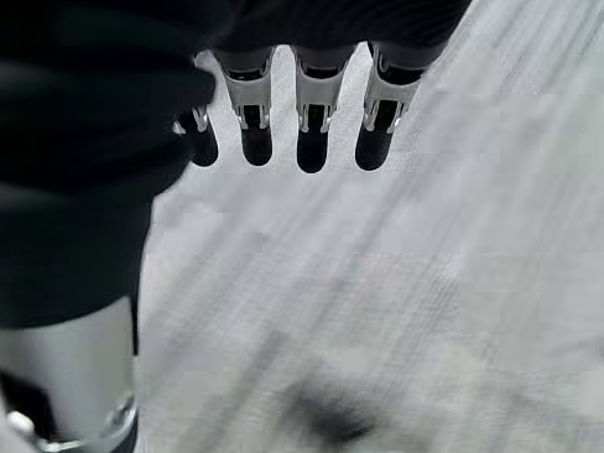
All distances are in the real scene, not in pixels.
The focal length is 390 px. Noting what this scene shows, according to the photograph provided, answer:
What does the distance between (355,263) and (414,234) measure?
11.5 centimetres

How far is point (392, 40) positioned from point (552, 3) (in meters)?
1.10

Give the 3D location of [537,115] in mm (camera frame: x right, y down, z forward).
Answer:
(450, -211, 792)

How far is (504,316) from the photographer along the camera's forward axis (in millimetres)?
616

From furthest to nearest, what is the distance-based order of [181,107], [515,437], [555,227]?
[555,227] → [515,437] → [181,107]

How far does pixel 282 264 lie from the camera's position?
70.2 centimetres

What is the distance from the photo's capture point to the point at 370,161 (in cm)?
17.7

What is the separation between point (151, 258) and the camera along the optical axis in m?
0.75

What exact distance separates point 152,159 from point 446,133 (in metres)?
0.82

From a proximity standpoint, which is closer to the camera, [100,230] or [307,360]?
[100,230]

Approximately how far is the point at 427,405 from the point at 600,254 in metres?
0.37

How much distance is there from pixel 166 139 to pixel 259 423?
60.2 cm

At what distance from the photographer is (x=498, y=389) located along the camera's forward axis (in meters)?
0.57

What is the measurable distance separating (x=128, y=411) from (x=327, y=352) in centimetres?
55.5

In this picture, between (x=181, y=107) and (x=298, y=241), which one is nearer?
(x=181, y=107)

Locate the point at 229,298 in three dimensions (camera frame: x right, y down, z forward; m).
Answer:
(-0.129, 0.129, 0.684)

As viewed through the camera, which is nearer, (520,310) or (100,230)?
(100,230)

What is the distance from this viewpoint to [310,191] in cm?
77.3

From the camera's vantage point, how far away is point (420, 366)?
23.21 inches

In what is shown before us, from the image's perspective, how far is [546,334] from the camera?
597 mm

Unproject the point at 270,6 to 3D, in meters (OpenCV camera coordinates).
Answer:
(-0.005, -0.035, 0.066)

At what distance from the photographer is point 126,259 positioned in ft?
0.23

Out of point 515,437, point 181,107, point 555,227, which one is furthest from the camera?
point 555,227
